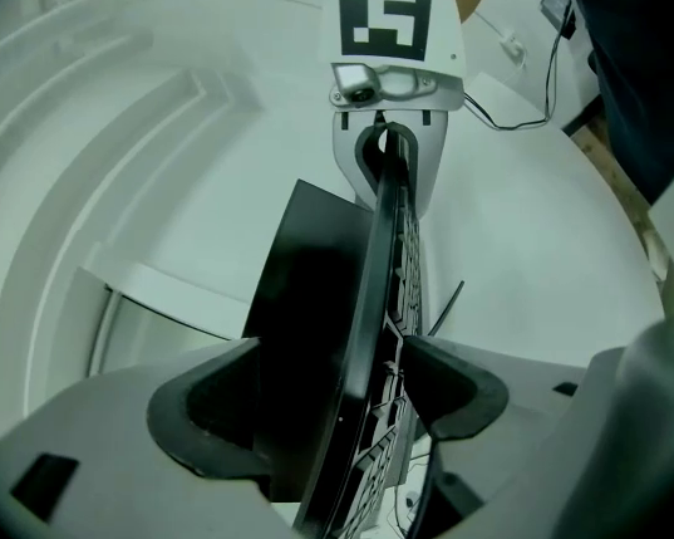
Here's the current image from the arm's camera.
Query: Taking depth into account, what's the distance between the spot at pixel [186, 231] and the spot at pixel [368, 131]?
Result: 53.5 cm
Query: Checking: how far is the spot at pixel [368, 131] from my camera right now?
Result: 13.0 cm
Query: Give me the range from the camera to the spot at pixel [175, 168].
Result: 43.7 cm
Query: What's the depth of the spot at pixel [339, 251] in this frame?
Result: 38.8 cm
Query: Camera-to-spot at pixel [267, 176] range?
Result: 57.9 cm
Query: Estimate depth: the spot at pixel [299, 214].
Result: 37.7 cm
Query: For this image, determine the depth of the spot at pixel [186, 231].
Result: 43.3 cm
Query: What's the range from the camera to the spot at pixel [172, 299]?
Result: 36.8 cm
